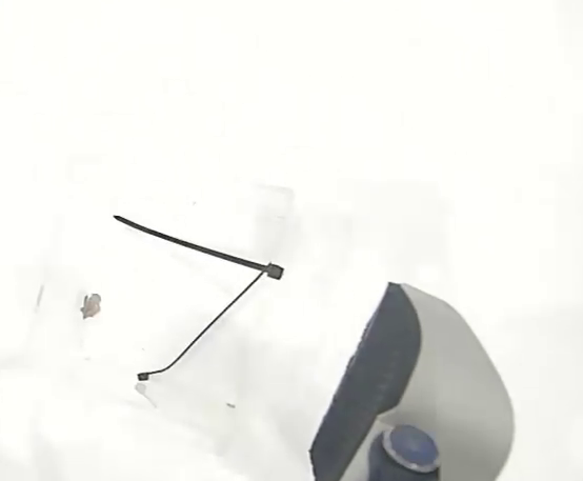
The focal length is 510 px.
At what distance from the camera does point [298, 258] appear? (Unit: inches) A rough figure will do.
Answer: 9 in.
I'm checking: point [526, 479] further than 4.6 in from the camera?
Answer: Yep.
From point [76, 421], how far is point [364, 402]? (Unit: inches) A rough figure will do.
Answer: 7 in.
